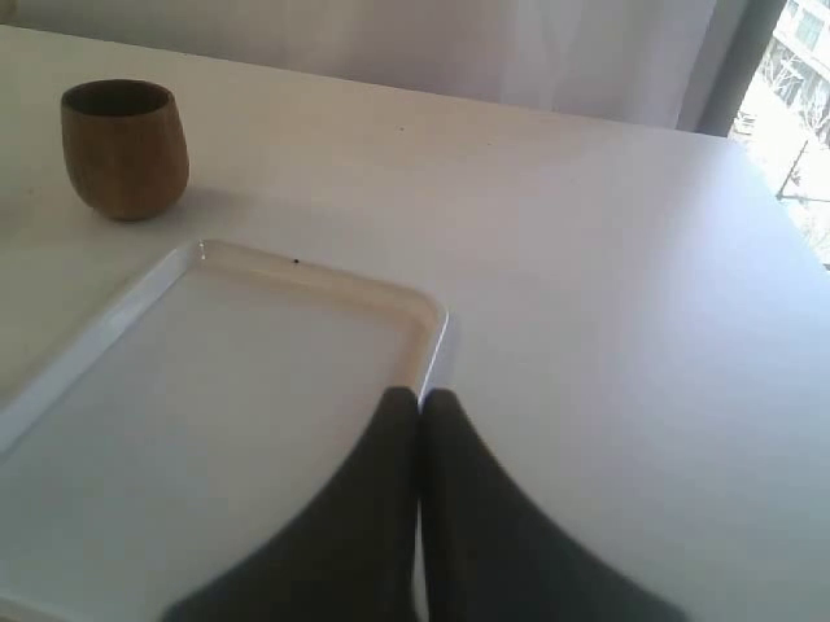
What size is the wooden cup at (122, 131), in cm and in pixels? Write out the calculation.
Actual size ≈ 9.7 cm
Opposite edges: (115, 79), (135, 220)
Size in the image = √((135 − 115)² + (220 − 79)²) = 142 px
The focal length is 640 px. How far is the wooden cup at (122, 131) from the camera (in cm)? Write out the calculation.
Depth = focal length × actual size / size in the image = 640 × 9.7 / 142 = 43.7 cm
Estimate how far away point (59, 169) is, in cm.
49.3
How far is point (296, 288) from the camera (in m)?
0.402
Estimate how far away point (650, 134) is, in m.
0.688
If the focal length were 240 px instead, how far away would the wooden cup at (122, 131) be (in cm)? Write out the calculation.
Depth = focal length × actual size / size in the image = 240 × 9.7 / 142 = 16.4 cm
